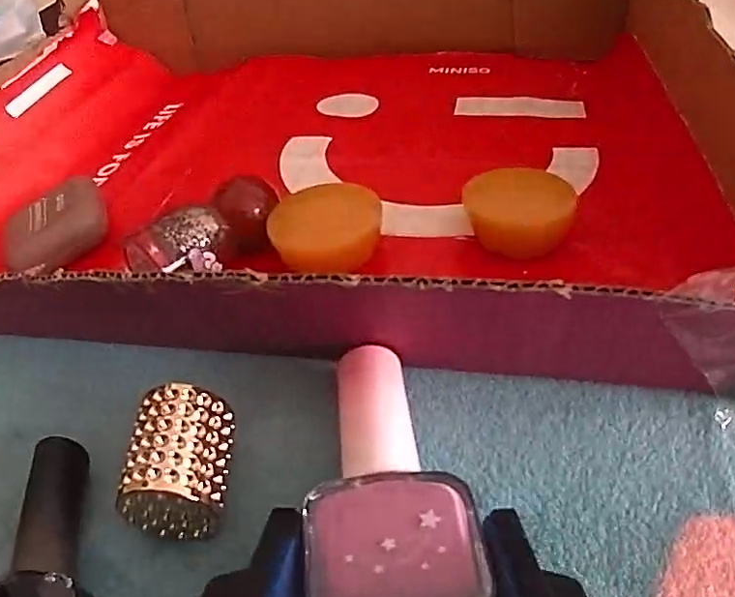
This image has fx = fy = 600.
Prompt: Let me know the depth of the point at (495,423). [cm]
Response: 14.5

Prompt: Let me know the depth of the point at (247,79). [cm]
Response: 34.3

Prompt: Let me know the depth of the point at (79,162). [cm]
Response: 30.4

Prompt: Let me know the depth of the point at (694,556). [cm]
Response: 10.8

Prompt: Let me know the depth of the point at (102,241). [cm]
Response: 22.7

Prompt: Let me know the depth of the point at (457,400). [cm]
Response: 15.3

